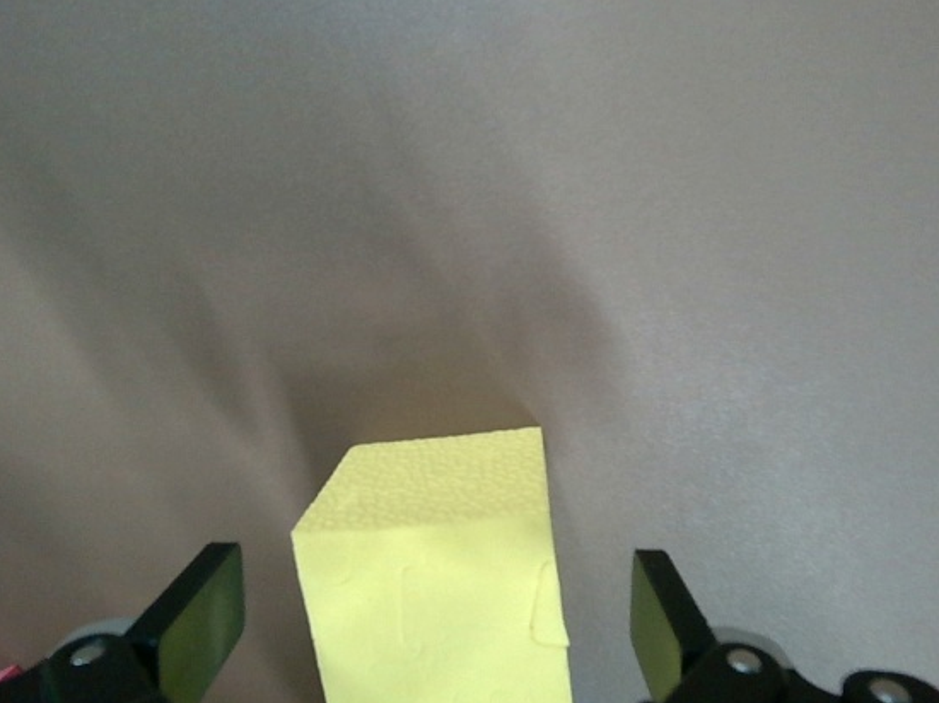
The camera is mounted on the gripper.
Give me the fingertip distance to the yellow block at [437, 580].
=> 15 millimeters
